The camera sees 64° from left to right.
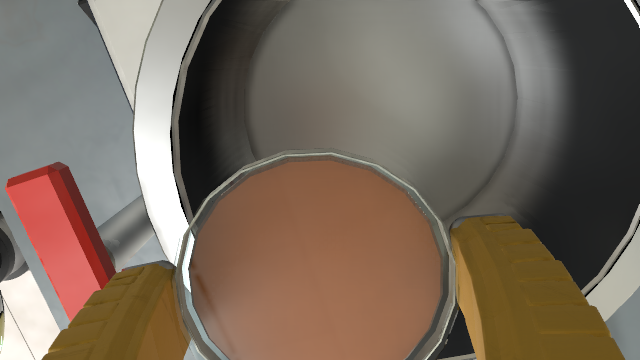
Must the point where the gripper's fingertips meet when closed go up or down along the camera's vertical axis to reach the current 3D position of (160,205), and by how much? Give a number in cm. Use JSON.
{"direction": "up", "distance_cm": 2.1}

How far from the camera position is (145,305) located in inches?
5.41

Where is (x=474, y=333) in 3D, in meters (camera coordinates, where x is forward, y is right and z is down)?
(0.131, 0.040, 0.039)

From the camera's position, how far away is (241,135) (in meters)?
0.39

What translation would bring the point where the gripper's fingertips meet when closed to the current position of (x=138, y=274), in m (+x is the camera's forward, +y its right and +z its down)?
(-0.010, -0.054, -0.004)

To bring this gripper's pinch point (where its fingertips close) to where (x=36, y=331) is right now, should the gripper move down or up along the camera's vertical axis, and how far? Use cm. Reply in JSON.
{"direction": "down", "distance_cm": 44.3}

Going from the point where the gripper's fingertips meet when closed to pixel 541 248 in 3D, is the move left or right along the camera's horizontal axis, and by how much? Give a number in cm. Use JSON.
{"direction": "right", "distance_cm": 5.6}

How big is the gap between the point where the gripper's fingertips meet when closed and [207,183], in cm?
12.8

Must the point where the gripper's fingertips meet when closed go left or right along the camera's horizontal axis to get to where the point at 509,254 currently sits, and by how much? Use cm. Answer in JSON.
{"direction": "right", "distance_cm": 4.8}

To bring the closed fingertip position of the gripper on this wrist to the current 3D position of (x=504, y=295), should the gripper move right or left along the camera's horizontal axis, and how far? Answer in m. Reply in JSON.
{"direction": "right", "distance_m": 0.040}

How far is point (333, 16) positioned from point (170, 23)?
7.47 inches

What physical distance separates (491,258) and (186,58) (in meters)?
0.16

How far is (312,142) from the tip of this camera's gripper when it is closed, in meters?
0.25

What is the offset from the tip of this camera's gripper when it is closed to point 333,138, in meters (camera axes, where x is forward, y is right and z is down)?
(0.243, 0.012, -0.066)

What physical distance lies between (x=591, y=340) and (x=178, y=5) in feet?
0.65

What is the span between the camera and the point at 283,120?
0.41m

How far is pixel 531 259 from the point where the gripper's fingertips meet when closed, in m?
0.07

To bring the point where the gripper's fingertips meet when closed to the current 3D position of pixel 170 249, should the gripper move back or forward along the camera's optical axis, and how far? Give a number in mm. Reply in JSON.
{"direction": "forward", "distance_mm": 80}

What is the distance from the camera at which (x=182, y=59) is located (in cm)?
22.4

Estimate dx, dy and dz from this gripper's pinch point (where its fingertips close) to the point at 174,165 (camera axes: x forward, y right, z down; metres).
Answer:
(0.070, -0.066, -0.040)
